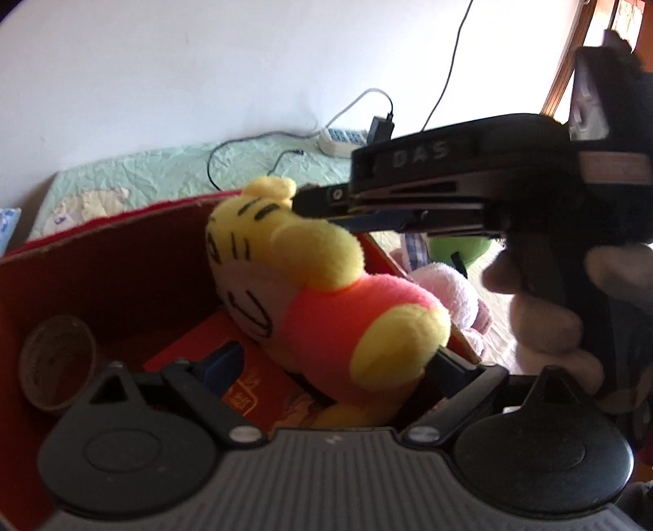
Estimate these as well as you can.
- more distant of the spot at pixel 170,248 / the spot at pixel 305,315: The spot at pixel 170,248.
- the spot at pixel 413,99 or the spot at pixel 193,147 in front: The spot at pixel 193,147.
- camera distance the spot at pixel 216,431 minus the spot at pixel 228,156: -45.2 centimeters.
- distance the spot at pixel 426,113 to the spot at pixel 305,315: 83.9 centimeters.
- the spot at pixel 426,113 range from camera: 77.8 centimeters.
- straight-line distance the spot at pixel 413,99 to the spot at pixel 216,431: 86.4 centimeters.
